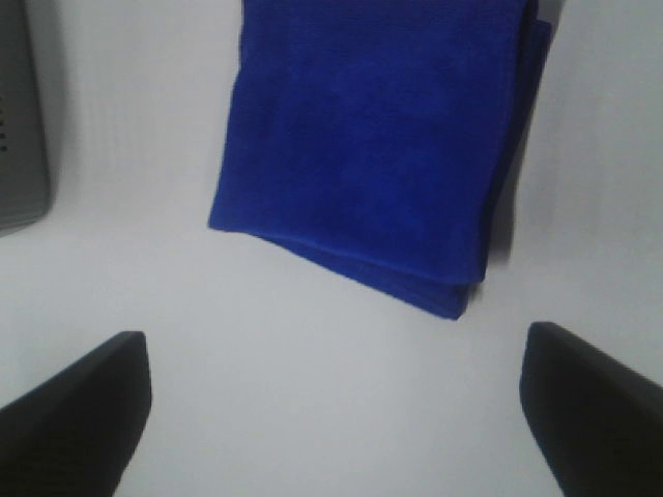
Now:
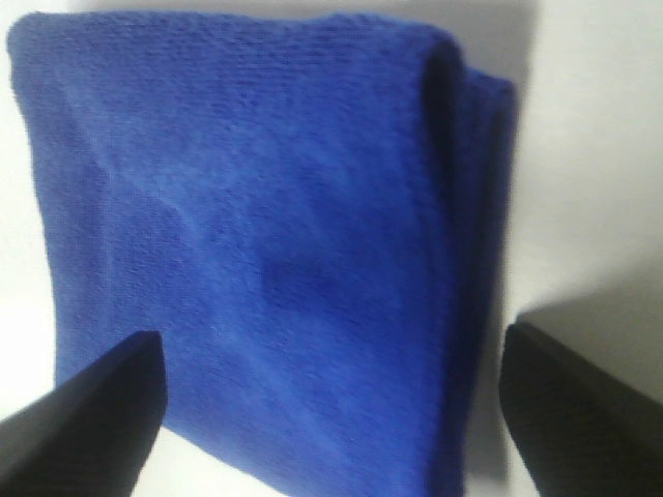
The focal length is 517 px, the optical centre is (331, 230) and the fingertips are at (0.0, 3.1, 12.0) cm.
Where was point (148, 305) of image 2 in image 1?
[301, 156]
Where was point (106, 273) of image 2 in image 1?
[273, 138]
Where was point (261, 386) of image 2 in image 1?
[373, 201]
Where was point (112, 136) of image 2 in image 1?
[313, 47]
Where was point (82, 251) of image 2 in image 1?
[258, 124]
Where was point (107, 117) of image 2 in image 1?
[315, 36]
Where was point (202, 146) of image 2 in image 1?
[383, 47]
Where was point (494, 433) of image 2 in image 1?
[507, 223]
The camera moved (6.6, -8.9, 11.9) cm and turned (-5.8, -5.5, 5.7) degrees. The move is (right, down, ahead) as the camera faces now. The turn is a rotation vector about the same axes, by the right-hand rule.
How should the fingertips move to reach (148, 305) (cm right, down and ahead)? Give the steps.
Same point in image 1: (301, 156)
Lens distortion: small
With the camera's turn undone = (301, 156) rotated by (5.8, 5.5, -5.7) degrees = (341, 103)
Parallax in y = 103 − 305 = -202 px
Pixels from centre = 103 − 230 = -127 px
Depth = (focal length × move down − pixels from centre × move ahead) ÷ parallax = (517 × (-8.9) − (-127) × 11.9) ÷ (-202) = (-4601.3 − (-1511.3)) ÷ (-202) = -3090 ÷ (-202) = 15.3 cm
Right of the camera = (x − centre x) × depth ÷ focal length = (148 − 331) × 15.3 ÷ 517 = -5.4 cm
Down from the camera = (y − centre y) × depth ÷ focal length = (305 − 230) × 15.3 ÷ 517 = 2.2 cm
From the fingertips = (right, down, depth) − fingertips = (-5.4, 2.2, 15.3) − (0.0, 3.1, 12.0) = (-5.4, -0.9, 3.3) cm
Between the fingers? no
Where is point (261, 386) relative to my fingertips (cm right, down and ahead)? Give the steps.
Same point in image 1: (373, 201)
Lens distortion: small
With the camera's turn undone = (373, 201) rotated by (5.8, 5.5, -5.7) degrees = (418, 141)
Parallax in y = 141 − 386 = -245 px
Pixels from centre = 141 − 230 = -89 px
Depth = (focal length × move down − pixels from centre × move ahead) ÷ parallax = (517 × (-8.9) − (-89) × 11.9) ÷ (-245) = (-4601.3 − (-1059.1)) ÷ (-245) = -3542.2 ÷ (-245) = 14.5 cm
Right of the camera = (x − centre x) × depth ÷ focal length = (261 − 331) × 14.5 ÷ 517 = -2.0 cm
Down from the camera = (y − centre y) × depth ÷ focal length = (386 − 230) × 14.5 ÷ 517 = 4.4 cm
From the fingertips = (right, down, depth) − fingertips = (-2.0, 4.4, 14.5) − (0.0, 3.1, 12.0) = (-2.0, 1.3, 2.5) cm
Between the fingers? no
